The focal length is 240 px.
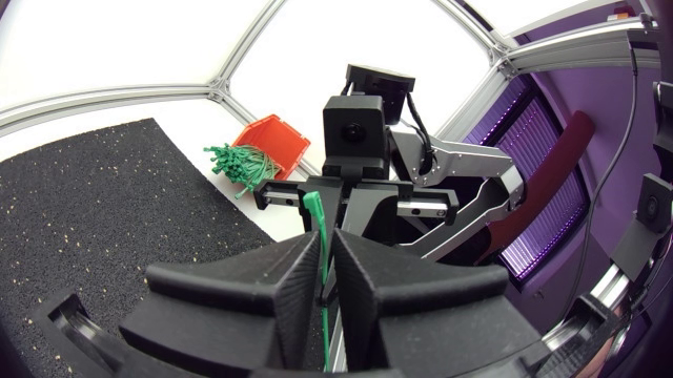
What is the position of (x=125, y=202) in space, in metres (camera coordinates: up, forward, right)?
(-0.048, 0.271, -0.312)

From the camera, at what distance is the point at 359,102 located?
0.551 ft

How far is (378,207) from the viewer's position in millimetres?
147

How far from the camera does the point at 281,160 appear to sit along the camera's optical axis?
0.69 metres

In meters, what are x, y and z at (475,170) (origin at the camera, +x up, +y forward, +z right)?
(0.001, 0.304, 0.221)

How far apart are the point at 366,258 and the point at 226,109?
0.84 metres

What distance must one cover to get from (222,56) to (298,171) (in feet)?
1.61

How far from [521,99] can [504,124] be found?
40.5 cm

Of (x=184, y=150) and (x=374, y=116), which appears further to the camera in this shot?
(x=184, y=150)

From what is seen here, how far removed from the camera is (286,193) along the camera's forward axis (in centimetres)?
19.6

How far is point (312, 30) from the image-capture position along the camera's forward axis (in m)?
0.69

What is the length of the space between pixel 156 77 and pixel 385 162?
0.66 m

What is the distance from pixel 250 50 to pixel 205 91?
216mm

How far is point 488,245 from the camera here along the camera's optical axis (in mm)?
1213

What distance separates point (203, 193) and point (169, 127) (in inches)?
8.94

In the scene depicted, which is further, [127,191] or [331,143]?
[127,191]

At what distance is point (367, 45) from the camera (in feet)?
2.21

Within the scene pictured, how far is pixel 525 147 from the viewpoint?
6.706ft

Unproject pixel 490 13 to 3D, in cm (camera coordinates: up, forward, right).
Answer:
(46.0, 45.3, 47.7)

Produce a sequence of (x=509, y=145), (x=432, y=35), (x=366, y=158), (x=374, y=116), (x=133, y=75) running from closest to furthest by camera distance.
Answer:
(x=374, y=116) < (x=366, y=158) < (x=133, y=75) < (x=432, y=35) < (x=509, y=145)

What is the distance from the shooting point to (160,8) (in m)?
0.35

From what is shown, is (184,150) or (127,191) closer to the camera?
(127,191)

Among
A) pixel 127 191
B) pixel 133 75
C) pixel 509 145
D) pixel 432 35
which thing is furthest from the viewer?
pixel 509 145
